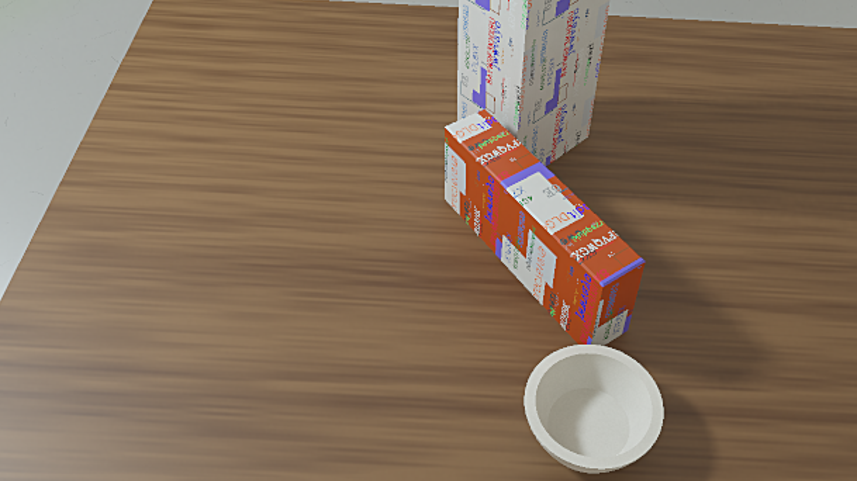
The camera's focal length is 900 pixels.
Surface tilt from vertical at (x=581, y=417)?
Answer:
roughly 90 degrees
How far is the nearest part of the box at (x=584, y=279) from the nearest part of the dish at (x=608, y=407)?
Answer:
roughly 0.6 centimeters
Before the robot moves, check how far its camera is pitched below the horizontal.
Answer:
roughly 50 degrees
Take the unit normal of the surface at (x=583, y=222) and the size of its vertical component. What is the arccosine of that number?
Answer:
roughly 0 degrees
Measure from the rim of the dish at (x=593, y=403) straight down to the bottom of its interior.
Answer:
roughly 1.6 centimeters
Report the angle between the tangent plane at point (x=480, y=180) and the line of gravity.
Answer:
roughly 0 degrees
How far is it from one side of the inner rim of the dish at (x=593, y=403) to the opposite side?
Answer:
roughly 4.5 centimeters
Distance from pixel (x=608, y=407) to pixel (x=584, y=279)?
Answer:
roughly 5.4 centimeters
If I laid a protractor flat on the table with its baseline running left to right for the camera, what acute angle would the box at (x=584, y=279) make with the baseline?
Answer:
roughly 57 degrees
